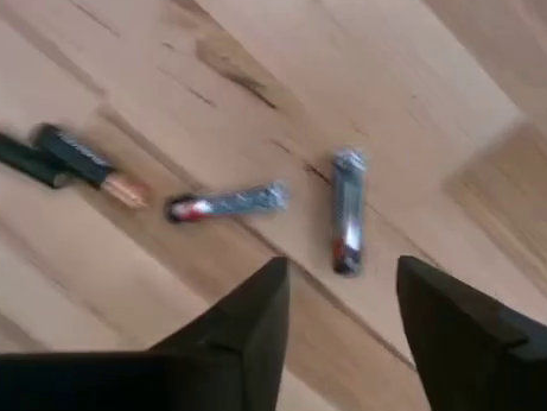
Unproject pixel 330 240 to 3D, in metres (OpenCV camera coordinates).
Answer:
(0.022, 0.013, 0.145)

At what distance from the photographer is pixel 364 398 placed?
17.1 centimetres

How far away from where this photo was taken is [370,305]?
151mm

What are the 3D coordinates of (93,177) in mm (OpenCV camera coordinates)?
(-68, -11, 155)

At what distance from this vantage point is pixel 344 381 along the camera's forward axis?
0.560 feet

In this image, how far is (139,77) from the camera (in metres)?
0.14

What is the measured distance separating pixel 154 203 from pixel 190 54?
6.0cm

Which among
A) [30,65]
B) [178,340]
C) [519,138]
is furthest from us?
[30,65]

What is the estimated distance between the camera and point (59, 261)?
7.38 inches

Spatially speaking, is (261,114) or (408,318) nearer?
(408,318)

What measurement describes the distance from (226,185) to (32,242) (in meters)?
0.10

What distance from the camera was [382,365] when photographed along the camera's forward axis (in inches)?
6.36

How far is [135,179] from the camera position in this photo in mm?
158

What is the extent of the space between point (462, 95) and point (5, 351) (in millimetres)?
259

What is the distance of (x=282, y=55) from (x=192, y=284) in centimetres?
10.2

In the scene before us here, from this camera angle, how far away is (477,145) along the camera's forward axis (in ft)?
0.39

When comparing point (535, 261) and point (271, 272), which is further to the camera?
point (535, 261)

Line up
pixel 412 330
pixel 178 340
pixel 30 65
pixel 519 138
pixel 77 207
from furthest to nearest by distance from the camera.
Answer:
pixel 77 207 → pixel 30 65 → pixel 519 138 → pixel 412 330 → pixel 178 340

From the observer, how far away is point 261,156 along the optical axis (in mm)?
139

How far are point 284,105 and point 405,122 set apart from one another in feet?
0.13

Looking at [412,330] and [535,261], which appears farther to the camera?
[535,261]

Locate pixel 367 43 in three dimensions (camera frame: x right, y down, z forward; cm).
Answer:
(2.9, -4.9, 11.5)

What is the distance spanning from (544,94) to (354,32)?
60mm
